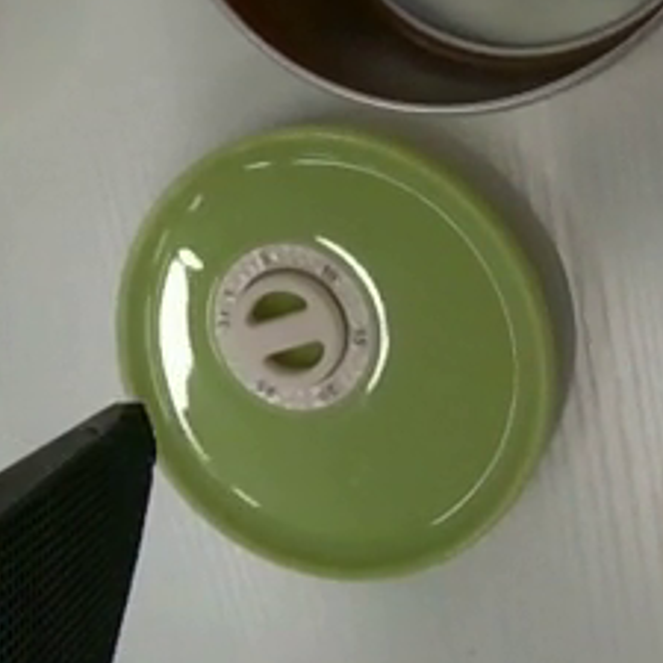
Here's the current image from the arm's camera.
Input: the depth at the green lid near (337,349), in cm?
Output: About 28.7 centimetres.
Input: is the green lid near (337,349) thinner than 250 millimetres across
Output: Yes.
